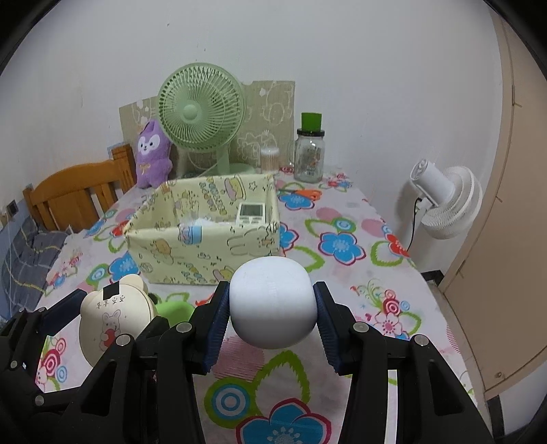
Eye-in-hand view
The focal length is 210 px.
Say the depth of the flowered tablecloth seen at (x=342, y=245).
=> Roughly 34.2 centimeters.
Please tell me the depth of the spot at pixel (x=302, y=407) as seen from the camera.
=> The depth is 15.0 centimeters.
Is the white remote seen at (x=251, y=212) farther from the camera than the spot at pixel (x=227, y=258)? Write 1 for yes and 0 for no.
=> 1
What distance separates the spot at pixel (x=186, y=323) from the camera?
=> I'd say 7.8 centimeters.
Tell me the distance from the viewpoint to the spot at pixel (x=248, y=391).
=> About 16.6 centimeters from the camera.
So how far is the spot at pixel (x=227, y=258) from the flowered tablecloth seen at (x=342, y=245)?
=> Looks like 19.9 centimeters.
